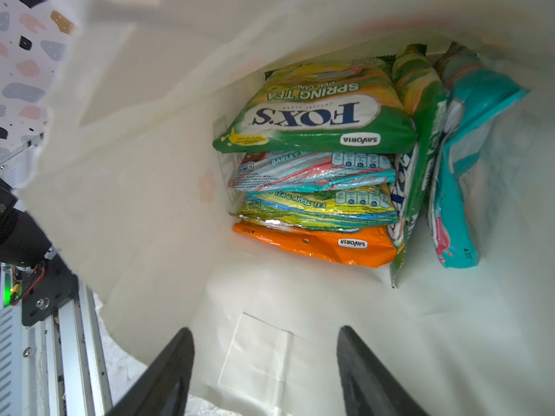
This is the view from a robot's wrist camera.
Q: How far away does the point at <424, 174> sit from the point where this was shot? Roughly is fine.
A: About 15 centimeters.
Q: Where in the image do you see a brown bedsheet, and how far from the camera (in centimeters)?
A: No brown bedsheet in view, so I can't say.
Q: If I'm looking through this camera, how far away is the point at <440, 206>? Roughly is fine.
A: Depth: 16 centimeters.
